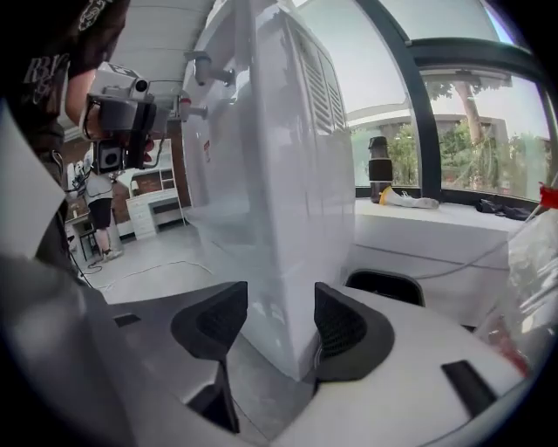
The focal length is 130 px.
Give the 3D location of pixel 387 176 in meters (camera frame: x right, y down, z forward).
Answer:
(0.374, -0.149, 0.375)

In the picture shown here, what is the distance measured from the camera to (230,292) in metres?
0.073

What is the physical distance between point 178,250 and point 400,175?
1769 millimetres

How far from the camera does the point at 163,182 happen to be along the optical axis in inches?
90.62

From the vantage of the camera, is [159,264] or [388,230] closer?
[388,230]

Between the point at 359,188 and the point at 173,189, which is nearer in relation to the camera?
the point at 359,188

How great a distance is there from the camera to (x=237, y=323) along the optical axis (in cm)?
7.4

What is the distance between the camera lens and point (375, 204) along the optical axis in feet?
1.351

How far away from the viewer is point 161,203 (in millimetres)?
2180

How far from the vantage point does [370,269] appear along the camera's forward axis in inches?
12.27

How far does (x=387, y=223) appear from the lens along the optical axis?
0.272m

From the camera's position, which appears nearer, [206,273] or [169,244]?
[206,273]

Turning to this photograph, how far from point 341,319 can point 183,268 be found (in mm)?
1082

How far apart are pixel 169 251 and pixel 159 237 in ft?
3.371

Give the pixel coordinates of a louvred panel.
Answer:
[318,84]

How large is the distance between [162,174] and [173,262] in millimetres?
2571

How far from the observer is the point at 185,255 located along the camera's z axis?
3.247 ft

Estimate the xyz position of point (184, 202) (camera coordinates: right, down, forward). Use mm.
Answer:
(-2310, -400, 2770)
